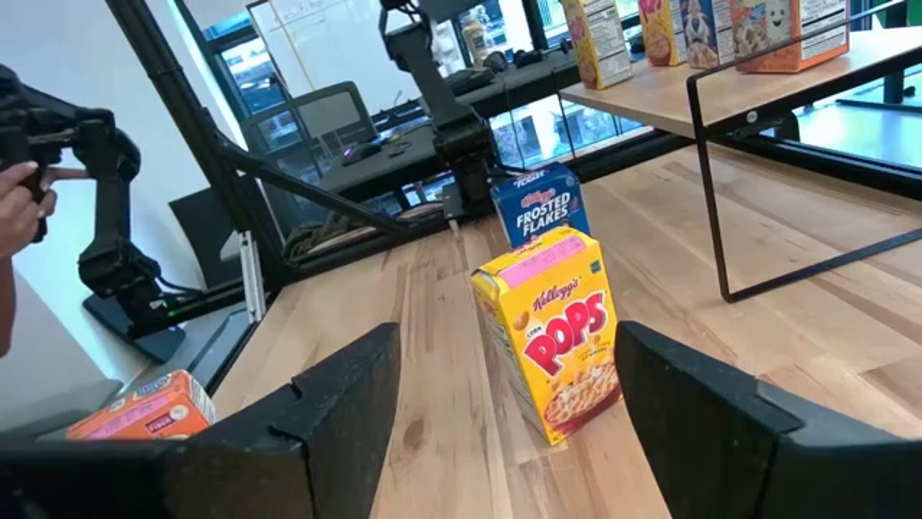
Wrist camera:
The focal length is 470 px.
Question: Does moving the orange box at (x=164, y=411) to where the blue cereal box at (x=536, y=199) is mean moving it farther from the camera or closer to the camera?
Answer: farther

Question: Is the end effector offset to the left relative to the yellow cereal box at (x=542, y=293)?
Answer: Yes

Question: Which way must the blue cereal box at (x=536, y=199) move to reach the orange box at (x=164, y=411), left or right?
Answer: left

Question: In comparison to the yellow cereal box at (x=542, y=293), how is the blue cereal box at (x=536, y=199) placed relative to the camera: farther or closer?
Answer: farther

